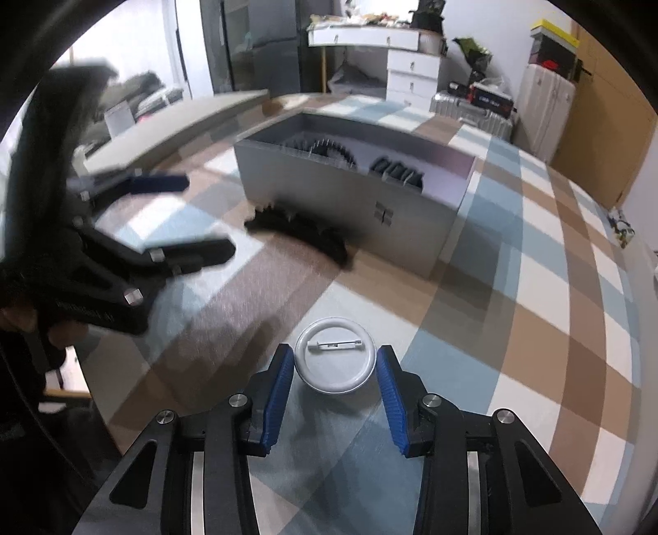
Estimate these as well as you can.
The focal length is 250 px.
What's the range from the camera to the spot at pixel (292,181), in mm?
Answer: ~175 mm
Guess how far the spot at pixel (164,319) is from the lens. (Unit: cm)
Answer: ~15.3 cm
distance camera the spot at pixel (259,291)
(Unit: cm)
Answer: ~16.7 cm
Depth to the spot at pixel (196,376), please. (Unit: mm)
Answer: ~131 mm
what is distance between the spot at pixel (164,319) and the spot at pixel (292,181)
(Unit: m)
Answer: ~0.139 m
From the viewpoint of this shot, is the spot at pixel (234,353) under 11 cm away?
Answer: No
